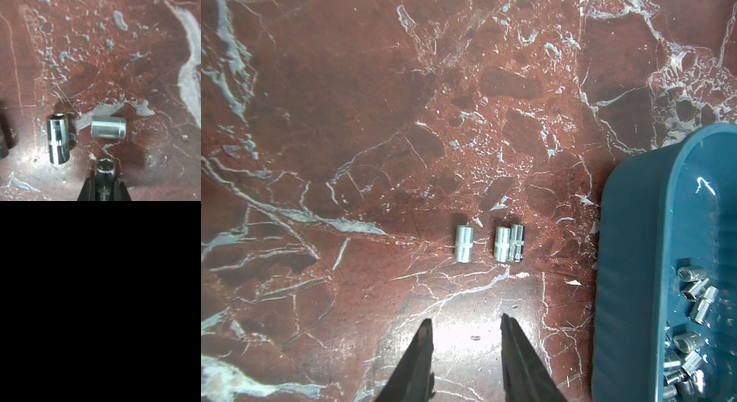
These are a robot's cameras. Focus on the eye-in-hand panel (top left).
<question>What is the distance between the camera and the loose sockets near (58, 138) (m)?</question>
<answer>0.08</answer>
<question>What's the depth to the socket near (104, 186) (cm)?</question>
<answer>9</answer>
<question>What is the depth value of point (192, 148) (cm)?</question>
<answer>9</answer>
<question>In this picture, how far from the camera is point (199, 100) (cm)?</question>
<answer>8</answer>
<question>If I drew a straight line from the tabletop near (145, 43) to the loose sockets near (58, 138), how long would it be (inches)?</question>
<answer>3</answer>
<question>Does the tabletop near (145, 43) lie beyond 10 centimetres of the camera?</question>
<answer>No</answer>
